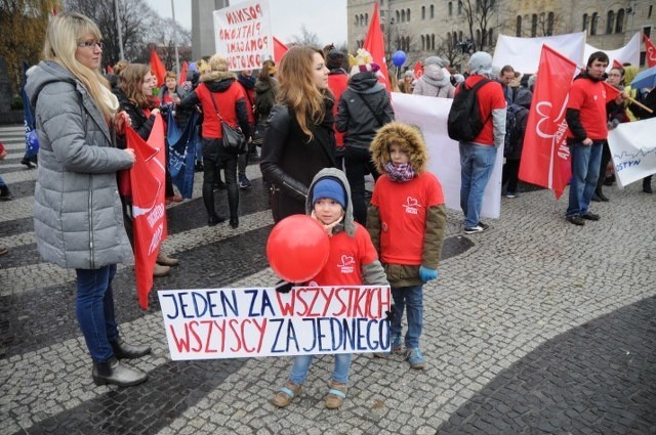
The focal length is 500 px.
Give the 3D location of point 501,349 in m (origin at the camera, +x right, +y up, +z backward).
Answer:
(1.18, -0.90, -3.39)

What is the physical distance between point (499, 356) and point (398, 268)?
966mm

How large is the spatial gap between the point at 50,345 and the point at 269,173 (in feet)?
6.67

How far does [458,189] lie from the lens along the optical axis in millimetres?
6355

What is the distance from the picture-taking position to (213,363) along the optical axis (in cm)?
329

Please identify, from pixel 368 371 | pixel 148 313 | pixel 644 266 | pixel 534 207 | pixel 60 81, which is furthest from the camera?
pixel 534 207

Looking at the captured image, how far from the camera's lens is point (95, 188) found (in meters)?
2.68

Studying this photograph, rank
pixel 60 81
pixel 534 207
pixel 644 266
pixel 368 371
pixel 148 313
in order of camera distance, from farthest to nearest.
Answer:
pixel 534 207
pixel 644 266
pixel 148 313
pixel 368 371
pixel 60 81

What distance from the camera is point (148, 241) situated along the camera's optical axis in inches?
118

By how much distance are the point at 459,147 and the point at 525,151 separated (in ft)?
3.58

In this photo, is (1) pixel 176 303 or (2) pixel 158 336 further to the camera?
(2) pixel 158 336

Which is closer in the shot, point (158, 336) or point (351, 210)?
point (351, 210)

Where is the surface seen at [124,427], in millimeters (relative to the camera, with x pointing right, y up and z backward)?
(-1091, -1127, -2682)

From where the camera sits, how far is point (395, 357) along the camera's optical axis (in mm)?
3336

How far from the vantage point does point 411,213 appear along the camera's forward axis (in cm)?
304

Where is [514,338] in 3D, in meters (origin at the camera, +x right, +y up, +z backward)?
(1.32, -0.86, -3.54)

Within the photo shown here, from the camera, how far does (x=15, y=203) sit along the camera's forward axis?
7.66 metres

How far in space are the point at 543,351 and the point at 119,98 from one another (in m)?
4.01

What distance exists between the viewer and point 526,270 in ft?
15.7

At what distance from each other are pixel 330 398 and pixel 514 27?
7218 centimetres

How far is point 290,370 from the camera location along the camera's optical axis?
10.6 ft

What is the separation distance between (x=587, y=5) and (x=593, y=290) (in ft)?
226

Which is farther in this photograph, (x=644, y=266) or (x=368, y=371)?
(x=644, y=266)
